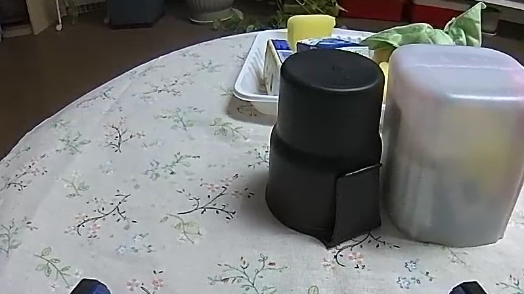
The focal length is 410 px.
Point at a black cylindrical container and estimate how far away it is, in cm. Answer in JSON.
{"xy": [326, 145], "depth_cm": 25.4}
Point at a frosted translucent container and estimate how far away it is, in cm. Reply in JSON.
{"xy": [464, 109], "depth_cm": 22.1}
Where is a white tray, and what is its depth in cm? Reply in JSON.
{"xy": [249, 88], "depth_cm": 41.7}
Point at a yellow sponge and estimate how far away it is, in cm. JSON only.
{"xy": [304, 27], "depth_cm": 47.1}
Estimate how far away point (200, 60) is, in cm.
52.7
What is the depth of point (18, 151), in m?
0.377
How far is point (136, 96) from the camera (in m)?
0.449
